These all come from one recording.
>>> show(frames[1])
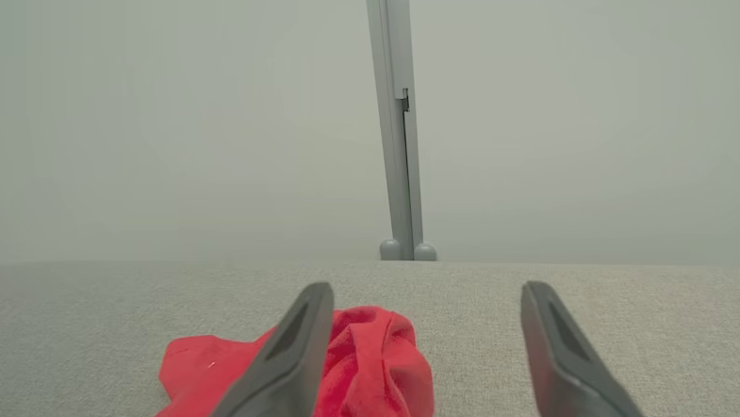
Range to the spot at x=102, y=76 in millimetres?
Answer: 856
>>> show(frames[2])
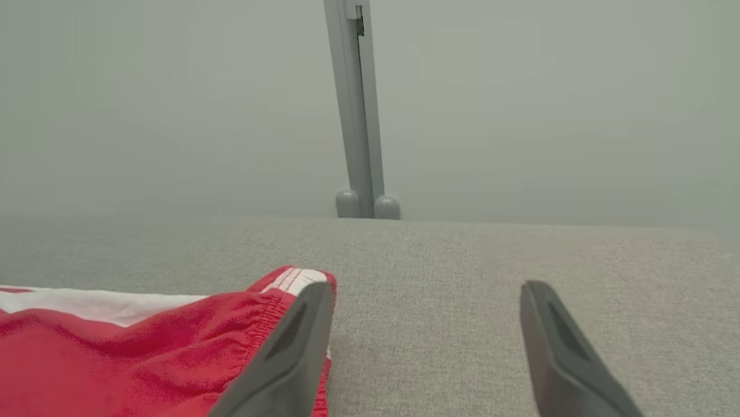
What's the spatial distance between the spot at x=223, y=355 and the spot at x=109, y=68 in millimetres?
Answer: 678
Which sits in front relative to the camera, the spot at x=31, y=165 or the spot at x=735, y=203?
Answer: spot at x=735, y=203
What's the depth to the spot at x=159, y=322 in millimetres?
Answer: 237
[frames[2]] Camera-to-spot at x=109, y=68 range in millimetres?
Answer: 739
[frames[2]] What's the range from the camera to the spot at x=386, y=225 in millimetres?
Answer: 413
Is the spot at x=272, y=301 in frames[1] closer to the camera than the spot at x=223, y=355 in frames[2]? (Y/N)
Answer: N
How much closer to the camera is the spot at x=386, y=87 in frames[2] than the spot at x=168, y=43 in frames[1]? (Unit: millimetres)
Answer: 152
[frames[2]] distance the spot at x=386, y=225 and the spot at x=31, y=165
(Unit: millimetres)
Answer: 751
